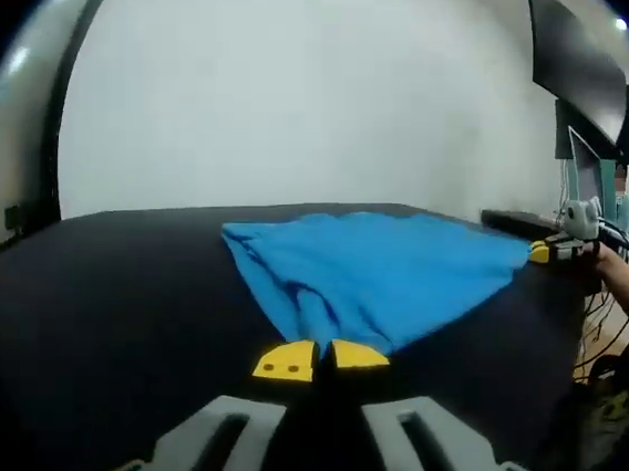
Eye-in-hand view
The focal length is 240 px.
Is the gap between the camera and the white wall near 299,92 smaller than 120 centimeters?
yes
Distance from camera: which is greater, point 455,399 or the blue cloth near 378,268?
blue cloth near 378,268
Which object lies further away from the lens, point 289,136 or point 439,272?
point 289,136
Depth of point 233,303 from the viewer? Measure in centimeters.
16.7
